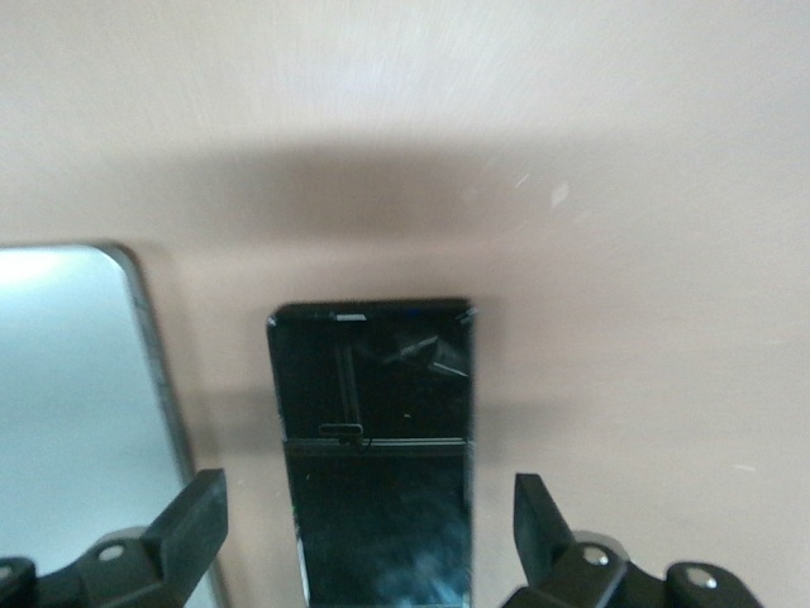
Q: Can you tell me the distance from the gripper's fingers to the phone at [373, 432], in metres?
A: 0.018
